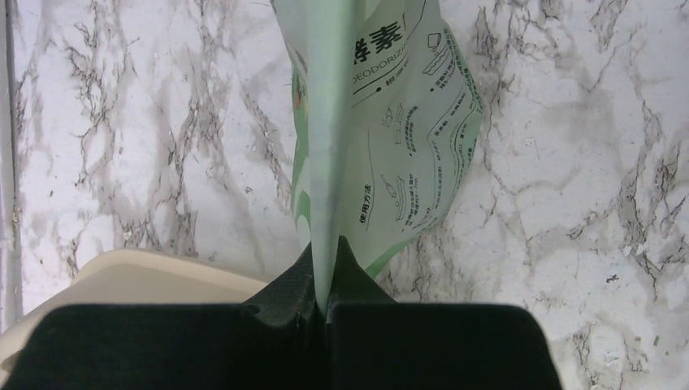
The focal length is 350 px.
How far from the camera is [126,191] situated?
372mm

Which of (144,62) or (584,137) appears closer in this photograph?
(584,137)

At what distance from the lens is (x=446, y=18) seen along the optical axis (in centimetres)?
29.9

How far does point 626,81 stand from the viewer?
277 millimetres

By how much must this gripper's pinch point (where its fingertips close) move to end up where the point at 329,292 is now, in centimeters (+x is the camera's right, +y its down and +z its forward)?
(0.3, 0.4, -6.2)

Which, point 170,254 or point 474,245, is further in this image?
point 474,245

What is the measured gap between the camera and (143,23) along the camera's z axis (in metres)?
0.36

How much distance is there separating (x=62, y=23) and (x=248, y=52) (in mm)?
221

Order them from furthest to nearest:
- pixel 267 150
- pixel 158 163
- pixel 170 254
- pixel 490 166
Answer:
pixel 158 163
pixel 267 150
pixel 490 166
pixel 170 254

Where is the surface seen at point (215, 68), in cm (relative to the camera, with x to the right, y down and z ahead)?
(-13.0, -12.8, 34.4)

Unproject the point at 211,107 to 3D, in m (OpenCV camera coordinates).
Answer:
(-0.135, -0.091, 0.347)

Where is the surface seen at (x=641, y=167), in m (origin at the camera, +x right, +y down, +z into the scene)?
(0.235, -0.025, 0.278)

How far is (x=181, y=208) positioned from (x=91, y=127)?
5.45 inches

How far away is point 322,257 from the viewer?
0.340 feet

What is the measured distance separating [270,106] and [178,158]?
0.11 m

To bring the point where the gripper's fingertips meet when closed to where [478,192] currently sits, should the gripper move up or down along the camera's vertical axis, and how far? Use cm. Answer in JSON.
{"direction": "up", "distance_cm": 2.4}

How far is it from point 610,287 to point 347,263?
0.943ft

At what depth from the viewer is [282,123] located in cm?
33.4

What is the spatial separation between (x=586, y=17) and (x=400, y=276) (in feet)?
0.86

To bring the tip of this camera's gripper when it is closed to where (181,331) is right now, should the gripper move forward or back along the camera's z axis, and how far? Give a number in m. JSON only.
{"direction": "back", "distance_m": 0.117}

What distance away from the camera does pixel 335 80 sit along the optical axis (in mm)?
88

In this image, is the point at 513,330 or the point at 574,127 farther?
the point at 574,127

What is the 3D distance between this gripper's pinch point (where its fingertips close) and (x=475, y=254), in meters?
0.20

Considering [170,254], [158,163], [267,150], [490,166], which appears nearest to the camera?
[170,254]

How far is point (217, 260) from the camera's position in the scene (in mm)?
356

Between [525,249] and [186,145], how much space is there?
33.5cm

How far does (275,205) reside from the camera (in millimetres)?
340
